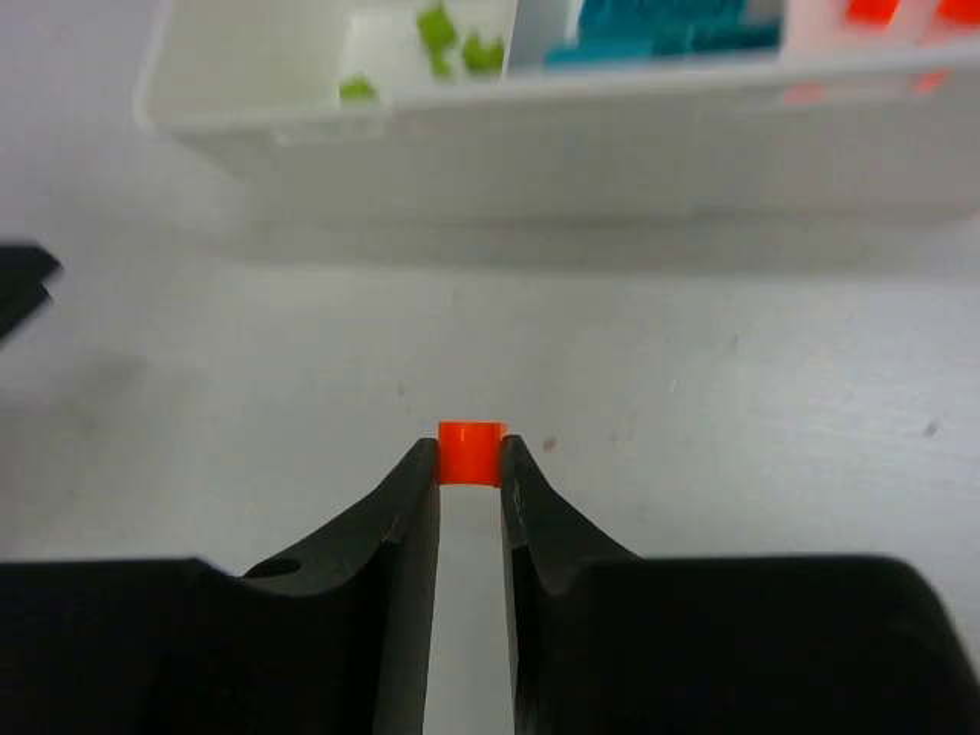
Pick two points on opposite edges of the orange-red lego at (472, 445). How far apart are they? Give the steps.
Physical span ≈ 1.5 cm
Opposite edges: (471, 482), (473, 422)
Apparent span = √((473 − 471)² + (482 − 422)²) = 60 px
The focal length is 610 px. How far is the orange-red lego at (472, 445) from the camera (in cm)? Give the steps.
Depth = focal length × physical span / apparent span = 610 × 1.5 / 60 = 15.2 cm
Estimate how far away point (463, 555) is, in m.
0.238
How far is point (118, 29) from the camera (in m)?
0.386
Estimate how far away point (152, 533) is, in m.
0.288
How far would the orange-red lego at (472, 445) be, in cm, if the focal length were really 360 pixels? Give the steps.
Depth = focal length × physical span / apparent span = 360 × 1.5 / 60 = 9.0 cm
